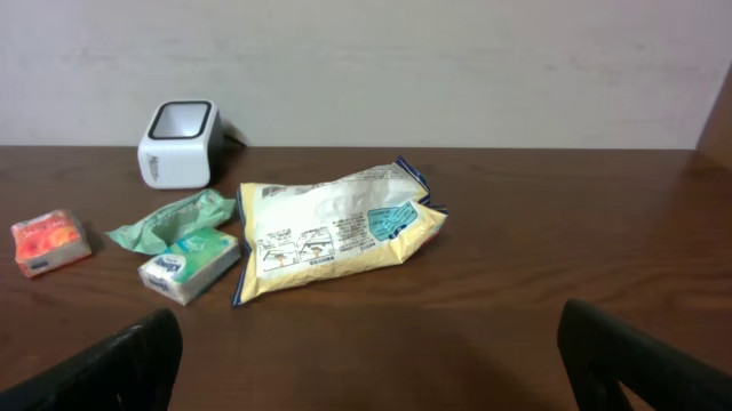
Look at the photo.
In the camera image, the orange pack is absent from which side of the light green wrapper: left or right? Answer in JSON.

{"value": "right"}

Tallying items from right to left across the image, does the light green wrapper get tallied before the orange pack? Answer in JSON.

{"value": "yes"}

